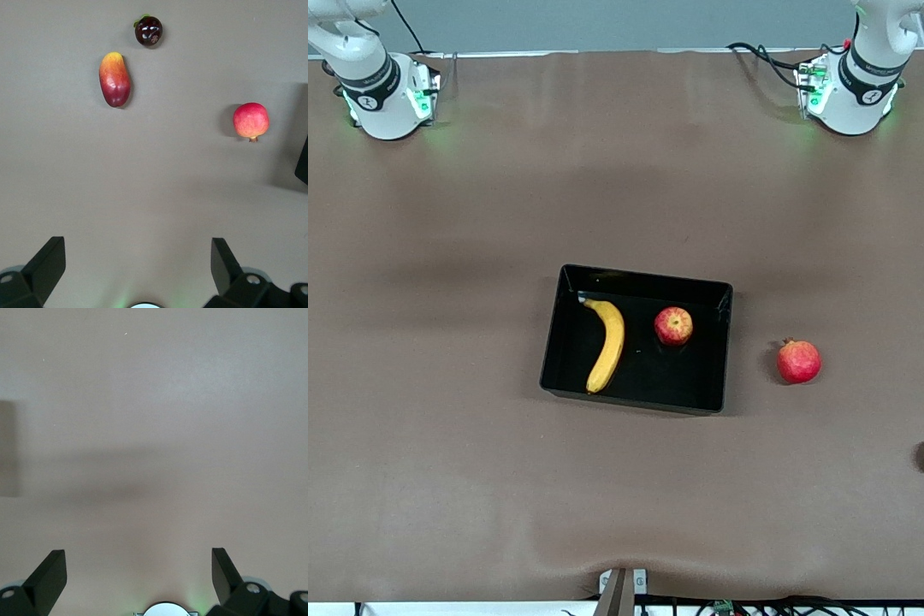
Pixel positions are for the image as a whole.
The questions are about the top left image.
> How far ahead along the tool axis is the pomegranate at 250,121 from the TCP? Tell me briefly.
371 mm ahead.
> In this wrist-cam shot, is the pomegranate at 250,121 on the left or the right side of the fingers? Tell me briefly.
Right.
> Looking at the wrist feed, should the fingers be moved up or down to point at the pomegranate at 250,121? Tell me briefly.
Up in the wrist-cam view.
